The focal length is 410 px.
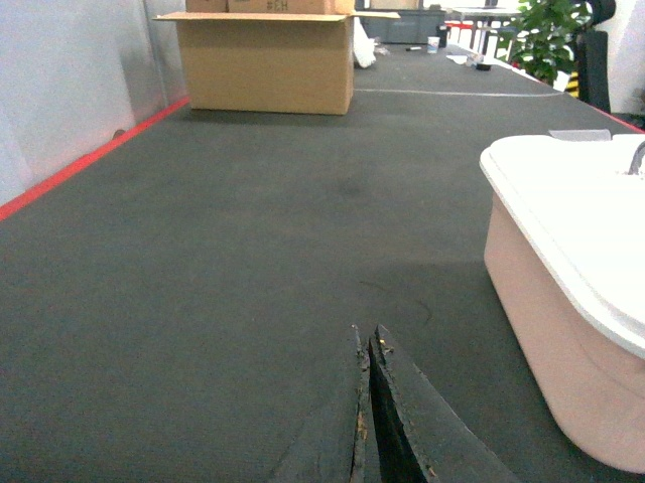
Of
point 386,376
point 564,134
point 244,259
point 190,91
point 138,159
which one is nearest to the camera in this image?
point 386,376

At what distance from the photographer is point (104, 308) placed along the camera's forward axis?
449 millimetres

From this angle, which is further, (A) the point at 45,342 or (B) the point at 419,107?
(B) the point at 419,107

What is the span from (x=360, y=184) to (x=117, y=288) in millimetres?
432

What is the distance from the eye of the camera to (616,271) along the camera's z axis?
244 mm

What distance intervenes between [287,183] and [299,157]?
0.135m

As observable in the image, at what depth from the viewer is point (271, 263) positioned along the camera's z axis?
0.522 meters

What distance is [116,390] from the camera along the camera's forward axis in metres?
0.359

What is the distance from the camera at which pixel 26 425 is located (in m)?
0.331

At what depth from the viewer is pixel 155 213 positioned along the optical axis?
0.643 m

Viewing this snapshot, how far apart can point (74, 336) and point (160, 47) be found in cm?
105.8

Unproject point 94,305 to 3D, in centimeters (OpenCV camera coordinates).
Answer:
(-26.6, 6.4, 45.4)

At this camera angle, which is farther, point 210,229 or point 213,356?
point 210,229

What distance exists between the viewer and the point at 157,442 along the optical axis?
0.319 metres

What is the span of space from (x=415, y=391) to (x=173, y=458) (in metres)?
0.302

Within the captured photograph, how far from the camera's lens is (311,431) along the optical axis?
0.223 ft

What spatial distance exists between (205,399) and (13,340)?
223mm

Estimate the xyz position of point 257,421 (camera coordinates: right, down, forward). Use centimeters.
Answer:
(-6.0, 14.3, 33.4)

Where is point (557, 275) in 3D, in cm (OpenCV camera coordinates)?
(14.9, 1.7, 26.5)

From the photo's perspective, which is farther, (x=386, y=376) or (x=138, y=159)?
(x=138, y=159)

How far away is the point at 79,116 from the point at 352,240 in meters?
0.693

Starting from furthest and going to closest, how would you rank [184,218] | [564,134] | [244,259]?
[184,218], [244,259], [564,134]

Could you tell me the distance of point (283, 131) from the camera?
3.323ft
